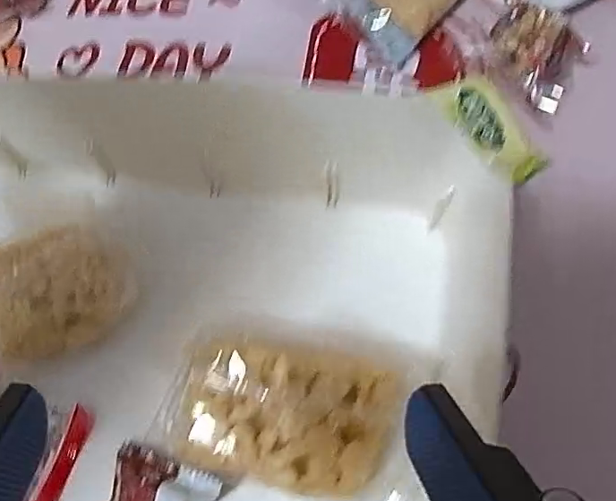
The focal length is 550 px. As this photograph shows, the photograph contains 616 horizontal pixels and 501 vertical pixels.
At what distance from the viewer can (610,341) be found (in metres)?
0.245

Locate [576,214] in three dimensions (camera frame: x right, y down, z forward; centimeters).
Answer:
(14.5, -1.8, 26.8)

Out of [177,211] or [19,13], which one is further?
[19,13]

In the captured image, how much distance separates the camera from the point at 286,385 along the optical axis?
0.707ft

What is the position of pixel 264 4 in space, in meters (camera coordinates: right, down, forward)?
(-0.024, -0.157, 0.326)

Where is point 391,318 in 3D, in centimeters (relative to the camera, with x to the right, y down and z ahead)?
(3.9, 3.1, 25.2)

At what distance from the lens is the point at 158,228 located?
0.272m

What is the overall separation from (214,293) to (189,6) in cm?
19.7

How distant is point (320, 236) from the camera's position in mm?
268

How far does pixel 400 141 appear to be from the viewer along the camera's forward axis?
8.59 inches

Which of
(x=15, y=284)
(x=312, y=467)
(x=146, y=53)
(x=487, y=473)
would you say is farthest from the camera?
(x=146, y=53)

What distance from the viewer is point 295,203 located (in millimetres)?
270

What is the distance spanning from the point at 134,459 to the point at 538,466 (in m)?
0.186

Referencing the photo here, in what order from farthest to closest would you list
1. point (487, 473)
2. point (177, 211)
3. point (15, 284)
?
point (177, 211) > point (15, 284) > point (487, 473)

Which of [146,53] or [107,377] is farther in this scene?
[146,53]

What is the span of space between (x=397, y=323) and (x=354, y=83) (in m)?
0.138

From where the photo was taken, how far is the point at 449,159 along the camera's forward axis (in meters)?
0.220

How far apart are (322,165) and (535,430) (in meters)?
0.159

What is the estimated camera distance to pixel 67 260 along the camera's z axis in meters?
0.241

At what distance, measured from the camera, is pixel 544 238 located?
26.5 cm

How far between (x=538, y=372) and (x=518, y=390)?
0.013 m

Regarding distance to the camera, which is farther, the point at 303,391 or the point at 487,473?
the point at 303,391

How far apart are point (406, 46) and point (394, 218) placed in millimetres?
108
